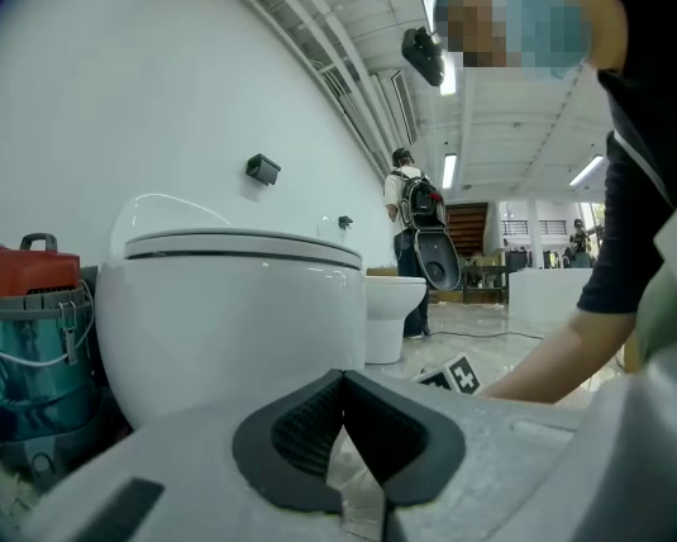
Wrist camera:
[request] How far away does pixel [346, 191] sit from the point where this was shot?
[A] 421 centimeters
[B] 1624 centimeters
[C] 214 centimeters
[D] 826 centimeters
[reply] C
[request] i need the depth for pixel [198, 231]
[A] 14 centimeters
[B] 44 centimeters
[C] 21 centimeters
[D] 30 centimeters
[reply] A
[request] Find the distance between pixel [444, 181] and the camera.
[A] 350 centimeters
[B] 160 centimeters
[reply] A
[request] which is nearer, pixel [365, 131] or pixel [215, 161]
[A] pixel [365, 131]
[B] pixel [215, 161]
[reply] B
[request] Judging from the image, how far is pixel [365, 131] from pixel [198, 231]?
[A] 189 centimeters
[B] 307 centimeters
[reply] B
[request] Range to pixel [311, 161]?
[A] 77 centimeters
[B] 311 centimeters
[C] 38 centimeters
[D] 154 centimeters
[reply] D
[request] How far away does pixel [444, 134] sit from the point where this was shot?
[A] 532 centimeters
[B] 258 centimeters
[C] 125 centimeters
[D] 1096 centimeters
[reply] B
